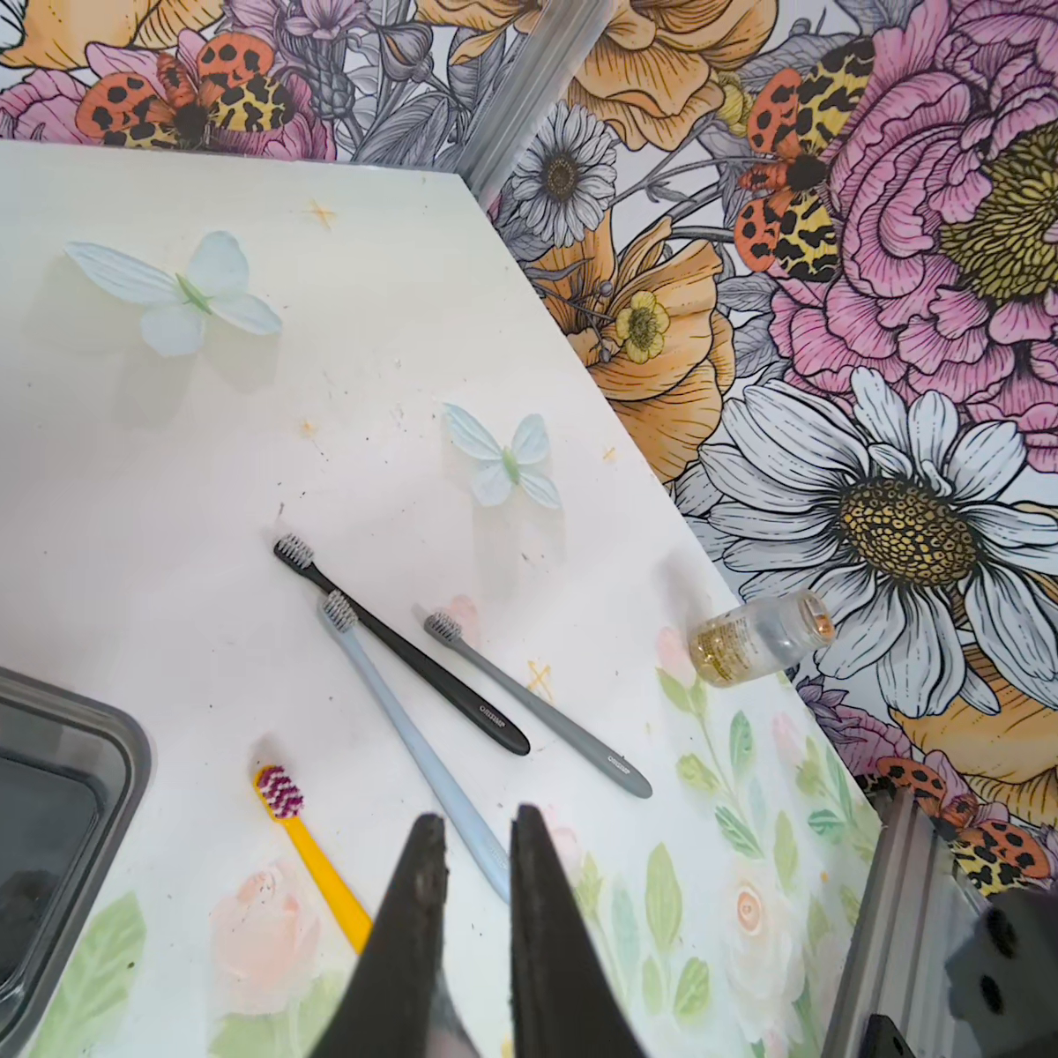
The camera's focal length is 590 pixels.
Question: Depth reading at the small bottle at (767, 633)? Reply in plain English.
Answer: 43.5 centimetres or so.

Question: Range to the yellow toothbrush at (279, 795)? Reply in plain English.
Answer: Roughly 26.3 centimetres from the viewpoint.

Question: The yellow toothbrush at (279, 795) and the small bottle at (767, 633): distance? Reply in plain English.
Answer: Close to 34.7 centimetres.

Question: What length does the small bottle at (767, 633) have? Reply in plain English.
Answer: It comes to about 10.2 centimetres.

